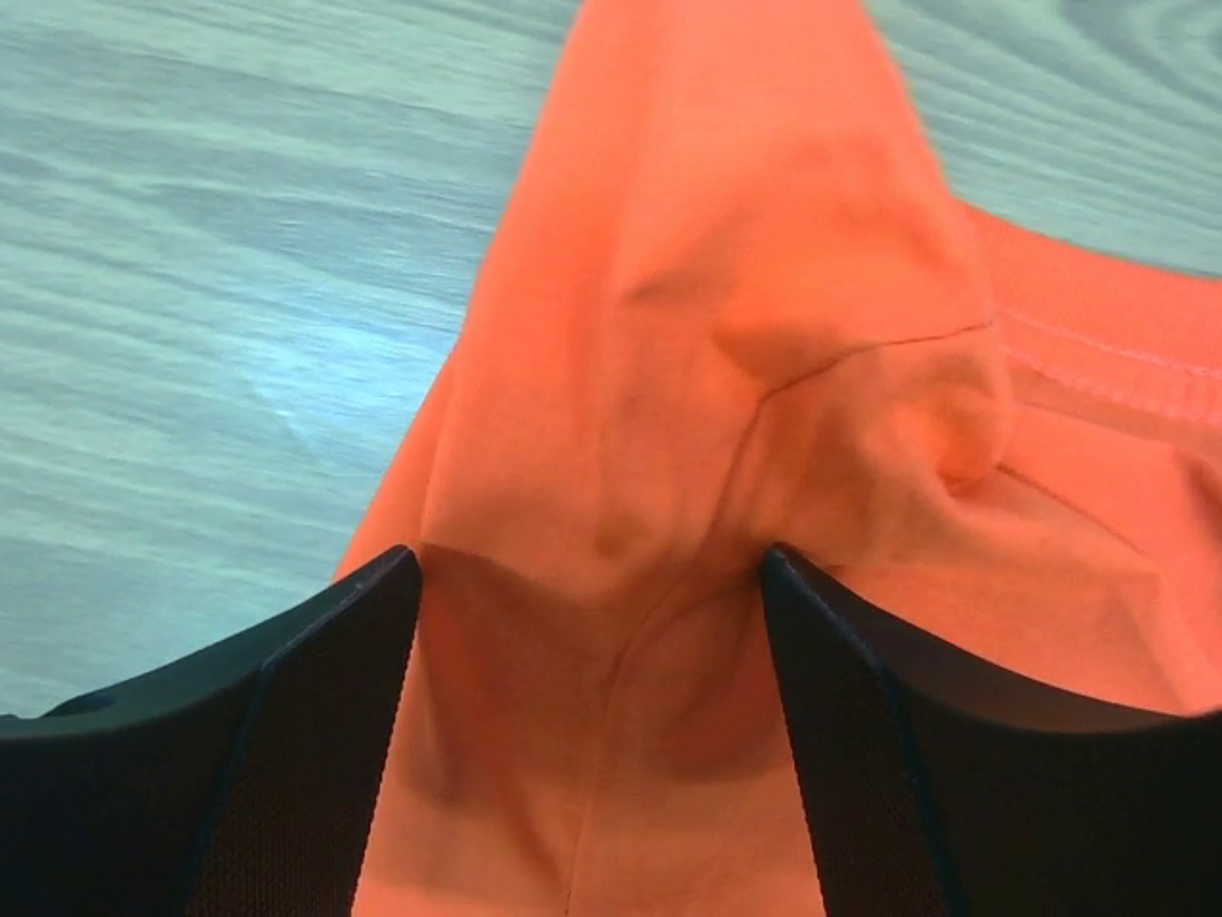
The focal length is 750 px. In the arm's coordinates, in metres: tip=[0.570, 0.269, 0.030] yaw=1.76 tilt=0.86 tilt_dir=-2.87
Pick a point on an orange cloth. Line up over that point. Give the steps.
Orange cloth: pixel (745, 339)
Going straight down, the gripper lands at: (585, 561)
Error right in the picture ≈ 0.032 m
Error up in the picture ≈ 0.044 m
Picture right, in the arm's axes = (cos(yaw), sin(yaw)) = (cos(1.76), sin(1.76)) = (-0.188, 0.982)
Picture up, in the arm's axes = (-sin(yaw), cos(yaw)) = (-0.982, -0.188)
Move = error right × picture right + error up × picture up = 0.032 × (-0.188, 0.982) + 0.044 × (-0.982, -0.188) = (-0.049, 0.023) m
Goal = tip + move = (0.570, 0.269) + (-0.049, 0.023) = (0.521, 0.292) m
Distance to move = √((-0.049)² + 0.023²) = 0.054 m
Lined up before moving (within 0.02 m)? 0.054 ≥ 0.02, so no
